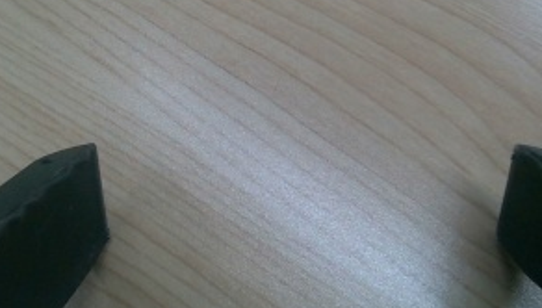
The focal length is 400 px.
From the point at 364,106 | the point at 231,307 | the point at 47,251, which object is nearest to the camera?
the point at 47,251

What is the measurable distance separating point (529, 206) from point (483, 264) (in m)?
0.024

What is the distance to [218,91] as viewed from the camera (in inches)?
4.46

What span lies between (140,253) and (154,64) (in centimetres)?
5.4

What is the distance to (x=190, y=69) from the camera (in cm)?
11.6

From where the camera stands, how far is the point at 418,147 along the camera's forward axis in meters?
0.108

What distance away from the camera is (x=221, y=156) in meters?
0.106

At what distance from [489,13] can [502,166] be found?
53 mm

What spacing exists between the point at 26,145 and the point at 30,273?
5.7 centimetres

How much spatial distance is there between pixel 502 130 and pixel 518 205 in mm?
36

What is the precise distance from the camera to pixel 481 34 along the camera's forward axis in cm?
12.3

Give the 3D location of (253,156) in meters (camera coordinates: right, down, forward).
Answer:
(-0.005, 0.001, 0.106)

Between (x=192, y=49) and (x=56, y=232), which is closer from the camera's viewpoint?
(x=56, y=232)

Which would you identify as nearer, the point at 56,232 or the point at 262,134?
the point at 56,232

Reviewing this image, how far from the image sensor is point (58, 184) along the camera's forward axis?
0.220 ft

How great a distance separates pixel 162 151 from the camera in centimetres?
10.6

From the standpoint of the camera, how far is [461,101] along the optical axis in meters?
0.113

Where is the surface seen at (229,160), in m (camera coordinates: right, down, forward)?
(-0.011, 0.002, 0.105)

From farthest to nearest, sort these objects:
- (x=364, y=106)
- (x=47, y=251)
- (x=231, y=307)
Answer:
(x=364, y=106) → (x=231, y=307) → (x=47, y=251)

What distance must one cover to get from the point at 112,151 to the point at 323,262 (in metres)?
0.061

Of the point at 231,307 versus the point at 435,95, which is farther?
the point at 435,95

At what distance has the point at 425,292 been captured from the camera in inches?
3.67

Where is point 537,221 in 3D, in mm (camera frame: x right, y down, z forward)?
(50, 13, 77)
